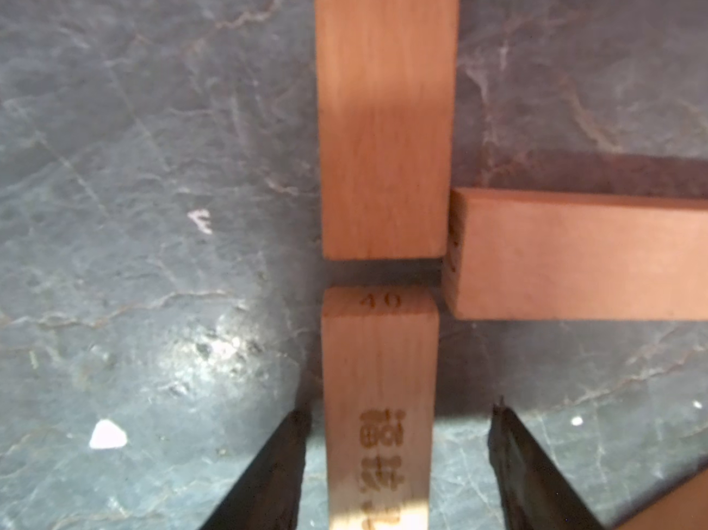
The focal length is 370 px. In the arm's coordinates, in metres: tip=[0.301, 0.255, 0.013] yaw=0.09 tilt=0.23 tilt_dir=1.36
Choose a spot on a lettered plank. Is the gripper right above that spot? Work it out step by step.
Lettered plank: pixel (378, 322)
Going straight down, the gripper lands at: (398, 434)
Offset right in the picture ≈ -0.005 m
Offset up in the picture ≈ 0.036 m
Picture right, in the arm's axes = (cos(yaw), sin(yaw)) = (cos(0.09), sin(0.09)) = (0.996, 0.090)
Picture up, in the arm's axes = (-sin(yaw), cos(yaw)) = (-0.090, 0.996)
Move = offset right × picture right + offset up × picture up = -0.005 × (0.996, 0.090) + 0.036 × (-0.090, 0.996) = (-0.008, 0.035) m
New position = tip + move = (0.301, 0.255) + (-0.008, 0.035) = (0.293, 0.290) m
Distance to move = √((-0.008)² + 0.035²) = 0.036 m
Lined up (within 0.02 m)? 0.036 ≥ 0.02, so no
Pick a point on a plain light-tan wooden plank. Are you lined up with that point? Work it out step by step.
Plain light-tan wooden plank: pixel (548, 254)
Going straight down, the gripper lands at: (398, 434)
Offset right in the picture ≈ 0.030 m
Offset up in the picture ≈ 0.048 m
Picture right, in the arm's axes = (cos(yaw), sin(yaw)) = (cos(0.09), sin(0.09)) = (0.996, 0.090)
Picture up, in the arm's axes = (-sin(yaw), cos(yaw)) = (-0.090, 0.996)
Move = offset right × picture right + offset up × picture up = 0.030 × (0.996, 0.090) + 0.048 × (-0.090, 0.996) = (0.026, 0.051) m
New position = tip + move = (0.301, 0.255) + (0.026, 0.051) = (0.327, 0.306) m
Distance to move = √(0.026² + 0.051²) = 0.057 m
Lined up (within 0.02 m)? 0.057 ≥ 0.02, so no
